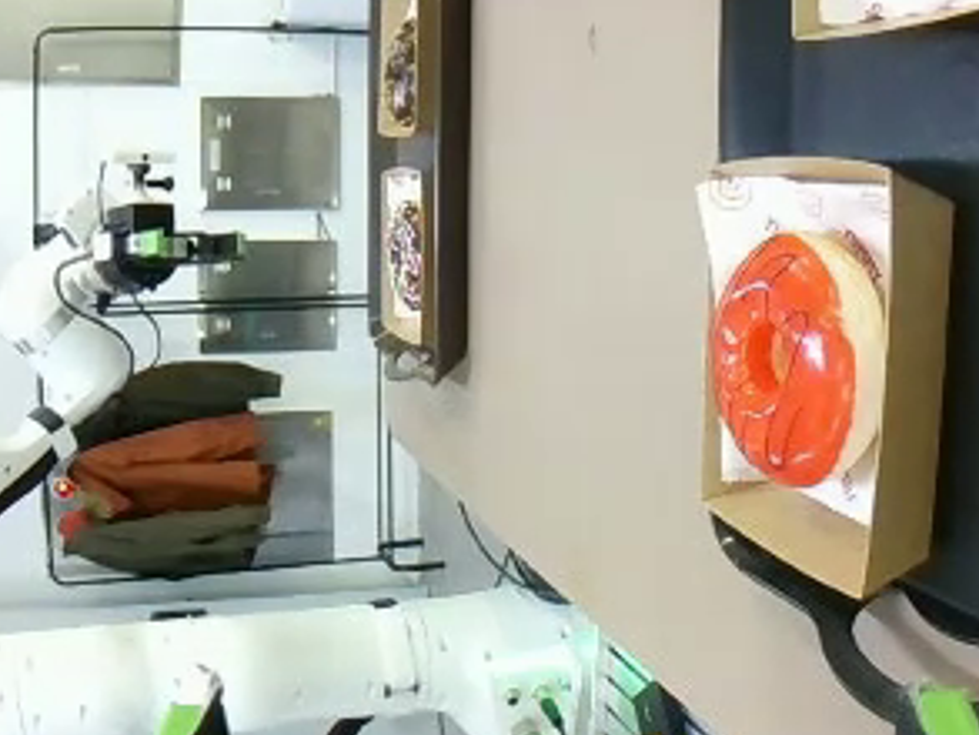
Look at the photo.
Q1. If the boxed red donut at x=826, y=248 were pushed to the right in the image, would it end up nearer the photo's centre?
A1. No

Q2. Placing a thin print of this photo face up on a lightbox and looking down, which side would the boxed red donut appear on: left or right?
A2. Right

